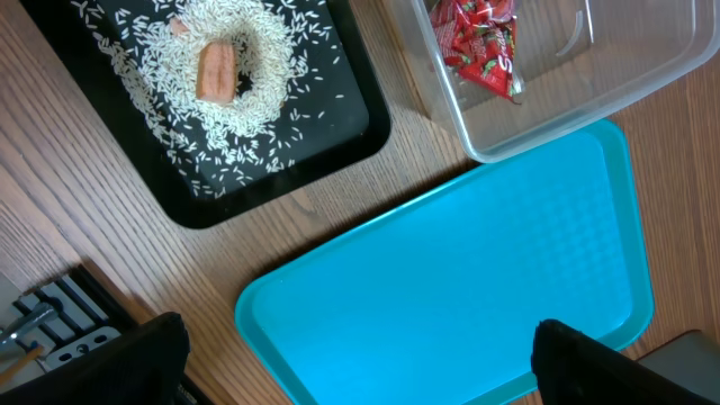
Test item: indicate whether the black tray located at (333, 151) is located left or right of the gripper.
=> Left.
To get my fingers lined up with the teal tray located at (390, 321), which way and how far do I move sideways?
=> 3.1 cm to the right.
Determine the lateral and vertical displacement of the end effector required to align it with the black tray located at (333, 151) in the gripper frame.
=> 2.4 cm to the left and 2.6 cm down.
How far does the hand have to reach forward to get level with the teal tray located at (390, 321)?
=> 22.4 cm.
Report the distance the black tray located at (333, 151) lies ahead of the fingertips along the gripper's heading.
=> 23.2 cm.
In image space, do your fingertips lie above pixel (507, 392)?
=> Yes.
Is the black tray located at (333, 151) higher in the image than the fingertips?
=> Yes.
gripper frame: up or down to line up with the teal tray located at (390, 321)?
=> Down.
